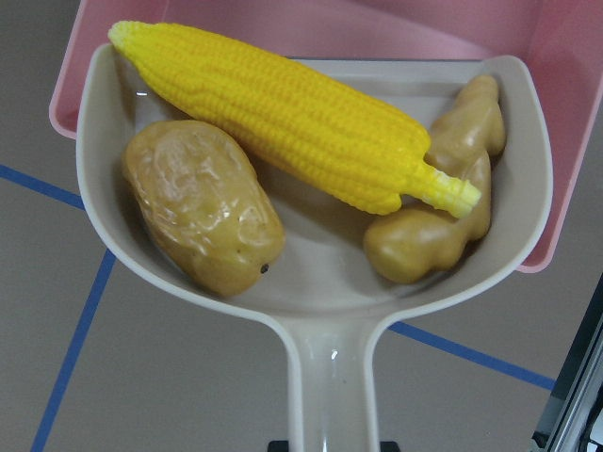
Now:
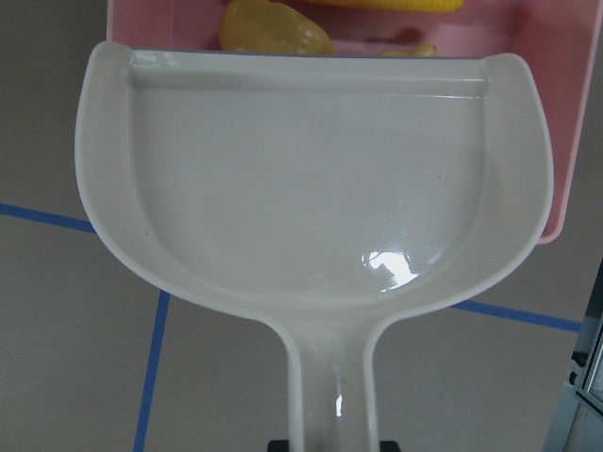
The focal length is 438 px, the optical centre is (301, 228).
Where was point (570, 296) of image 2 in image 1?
[547, 350]
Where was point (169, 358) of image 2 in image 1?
[92, 348]
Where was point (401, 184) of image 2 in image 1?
hidden
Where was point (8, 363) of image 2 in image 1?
out of view
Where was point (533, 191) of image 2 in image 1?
[535, 182]
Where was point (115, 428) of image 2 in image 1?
[12, 422]
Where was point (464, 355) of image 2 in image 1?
[424, 399]
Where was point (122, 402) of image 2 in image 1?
[27, 392]
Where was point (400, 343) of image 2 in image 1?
hidden
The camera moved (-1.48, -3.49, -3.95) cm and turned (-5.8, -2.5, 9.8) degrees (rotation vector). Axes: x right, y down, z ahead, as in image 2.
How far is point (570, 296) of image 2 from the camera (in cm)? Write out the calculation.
Match in image 1: (547, 350)
Lens distortion: small
With the camera's turn undone = (547, 350) rotated by (5.8, 2.5, -9.8) degrees = (582, 261)
Shift in y = 261 - 296 = -35 px
Pixels from centre = 261 - 228 = 33 px
Depth = (focal length * move down - pixels from centre * move ahead) / shift = (438 * (-3.49) - 33 * (-3.95)) / (-35) = (-1528.62 - (-130.35)) / (-35) = -1398.27 / (-35) = 40.0 cm
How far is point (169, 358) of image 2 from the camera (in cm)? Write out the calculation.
Match in image 1: (92, 348)
Lens distortion: small
With the camera's turn undone = (92, 348) rotated by (5.8, 2.5, -9.8) degrees = (138, 330)
Shift in x = 138 - 169 = -31 px
Pixels from centre = 138 - 301 = -163 px
Depth = (focal length * move right - pixels from centre * move ahead) / shift = (438 * (-1.48) - (-163) * (-3.95)) / (-31) = (-648.24 - 643.85) / (-31) = -1292.09 / (-31) = 41.7 cm
